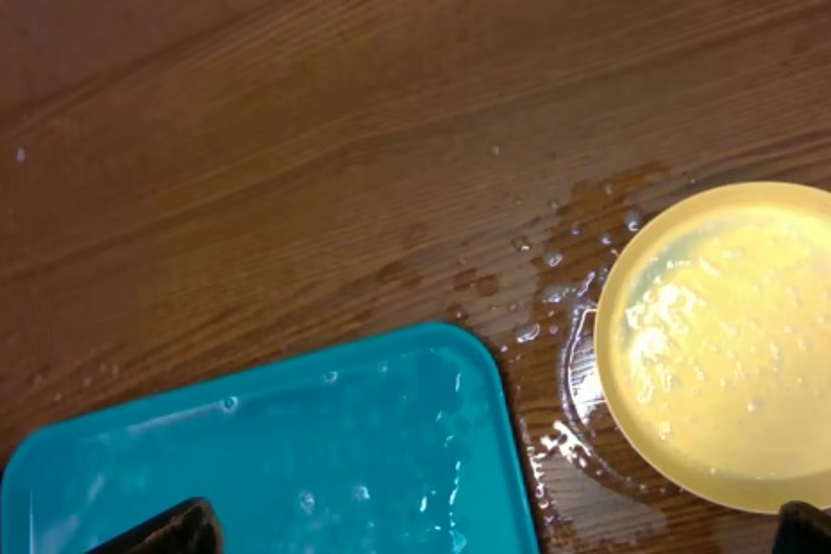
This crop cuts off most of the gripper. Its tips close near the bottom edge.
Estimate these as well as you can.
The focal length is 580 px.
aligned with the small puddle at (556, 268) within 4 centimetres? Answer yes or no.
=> no
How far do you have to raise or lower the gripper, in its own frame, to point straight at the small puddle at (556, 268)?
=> 6 centimetres down
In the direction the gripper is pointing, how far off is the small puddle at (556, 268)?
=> 29 centimetres
